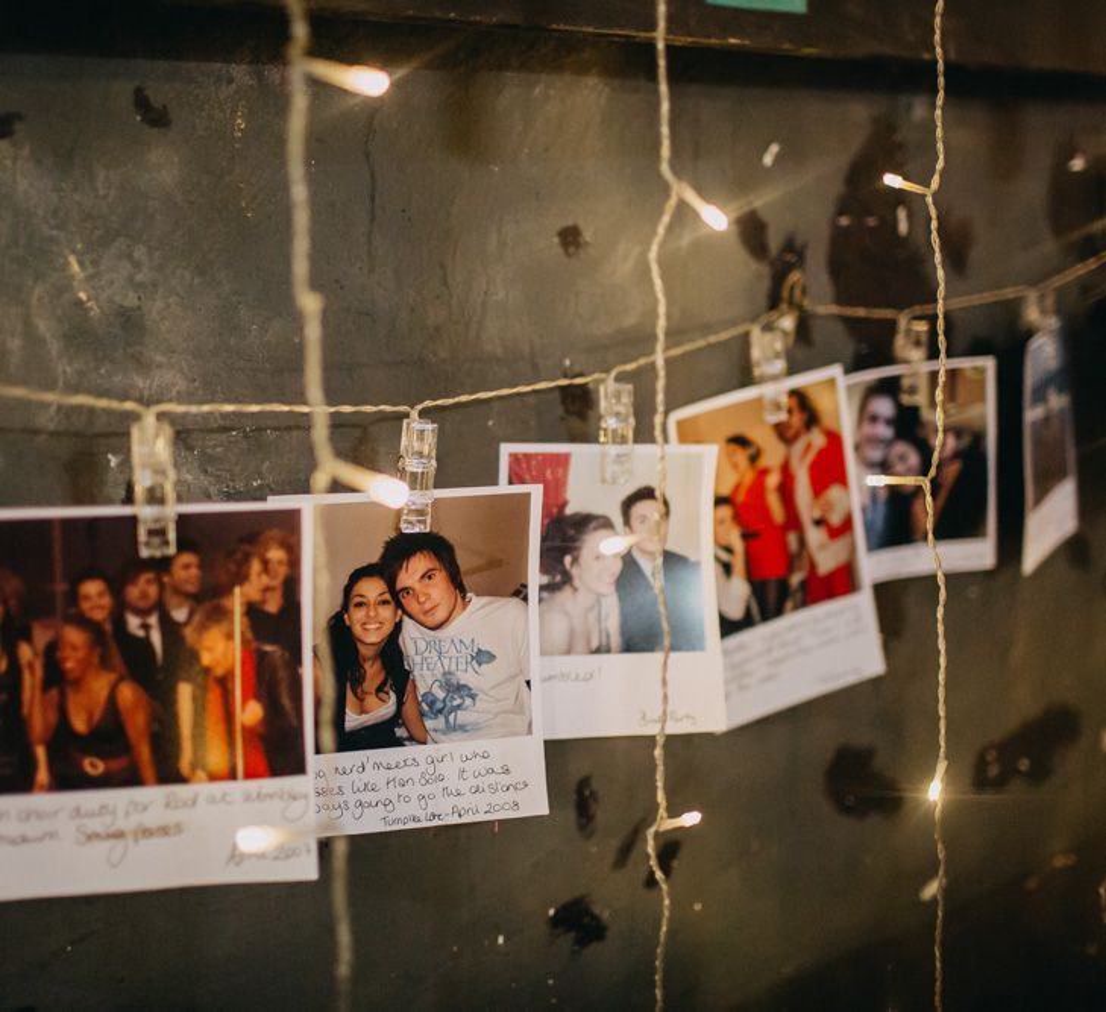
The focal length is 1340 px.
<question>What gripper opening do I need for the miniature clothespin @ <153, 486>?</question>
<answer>About 1.2 centimetres.</answer>
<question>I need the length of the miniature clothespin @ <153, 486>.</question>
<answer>About 4.2 centimetres.</answer>
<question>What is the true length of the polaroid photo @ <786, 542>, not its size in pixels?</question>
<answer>About 10.6 centimetres.</answer>
